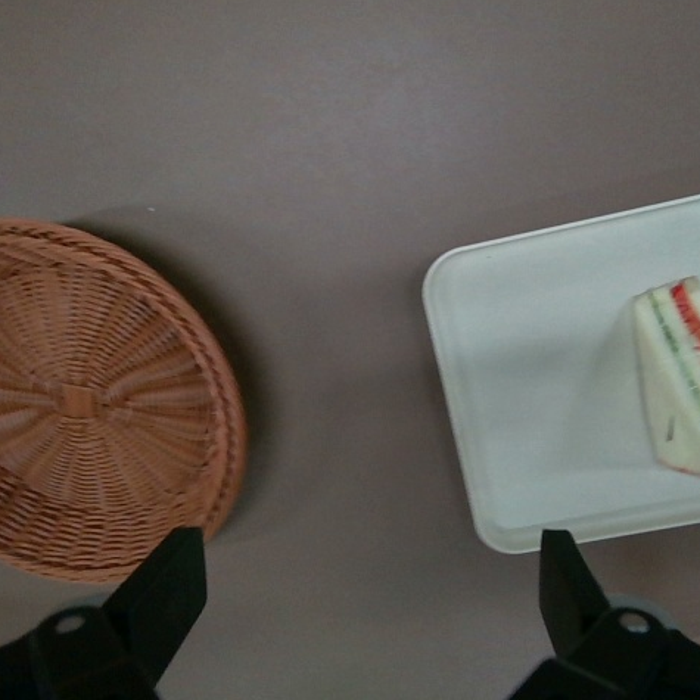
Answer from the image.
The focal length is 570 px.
**Give a pixel on any tray, and its distance along the optical axis in inches. Not visible? Then just say 'can't see it'.**
(534, 376), 17.8 in

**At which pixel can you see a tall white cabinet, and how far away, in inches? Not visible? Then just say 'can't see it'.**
can't see it

